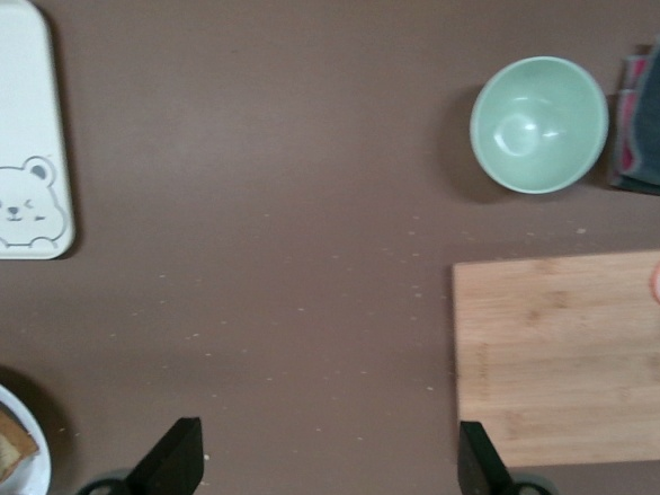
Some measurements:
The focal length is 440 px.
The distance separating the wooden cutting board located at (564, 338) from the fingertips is 37.9 cm.
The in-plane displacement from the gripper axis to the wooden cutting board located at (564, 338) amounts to 23.0 cm right and 4.6 cm down.
